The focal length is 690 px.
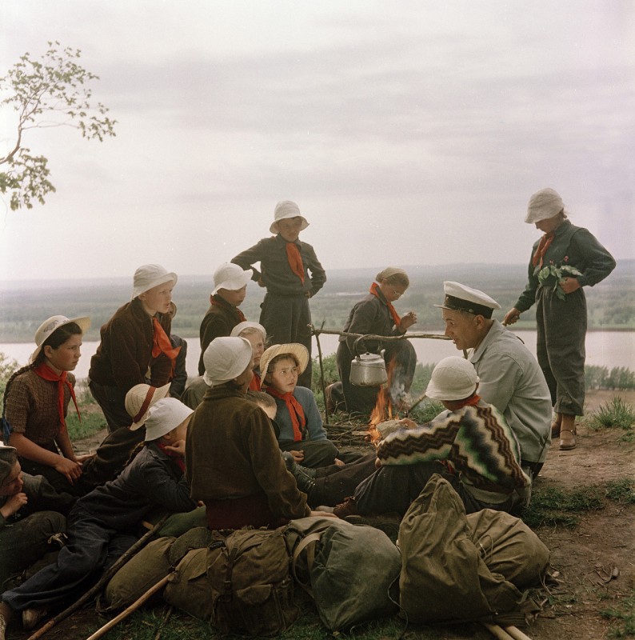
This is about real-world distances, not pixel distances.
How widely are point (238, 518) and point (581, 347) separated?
380 cm

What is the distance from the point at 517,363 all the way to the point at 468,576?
1680 millimetres

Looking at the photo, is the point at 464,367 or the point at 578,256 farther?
the point at 578,256

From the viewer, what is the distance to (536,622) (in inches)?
139

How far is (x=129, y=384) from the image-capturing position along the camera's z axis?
19.0 feet

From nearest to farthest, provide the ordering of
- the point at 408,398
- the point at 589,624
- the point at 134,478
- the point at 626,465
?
the point at 589,624, the point at 134,478, the point at 626,465, the point at 408,398

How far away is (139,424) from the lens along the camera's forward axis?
499 centimetres

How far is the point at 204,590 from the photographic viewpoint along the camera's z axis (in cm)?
376

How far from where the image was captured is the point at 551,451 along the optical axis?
20.8 ft

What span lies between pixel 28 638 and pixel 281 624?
139 cm

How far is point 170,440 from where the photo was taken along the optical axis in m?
4.54

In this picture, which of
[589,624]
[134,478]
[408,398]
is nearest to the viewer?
[589,624]

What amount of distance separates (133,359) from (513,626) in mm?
3619

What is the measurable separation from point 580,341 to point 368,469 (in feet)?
8.69

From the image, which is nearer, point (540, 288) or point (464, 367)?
point (464, 367)

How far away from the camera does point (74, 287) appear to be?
48.9 ft

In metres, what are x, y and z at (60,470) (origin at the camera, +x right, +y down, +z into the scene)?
(-1.83, 1.07, 4.91)

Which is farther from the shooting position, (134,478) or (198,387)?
(198,387)

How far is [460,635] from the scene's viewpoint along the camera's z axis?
3426 mm

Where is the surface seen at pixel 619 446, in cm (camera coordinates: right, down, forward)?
(269, 112, 615)

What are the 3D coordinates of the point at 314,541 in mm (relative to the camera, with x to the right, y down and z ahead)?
(-15, 1220, 3809)

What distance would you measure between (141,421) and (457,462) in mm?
2284

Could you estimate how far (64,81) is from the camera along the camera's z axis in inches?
332
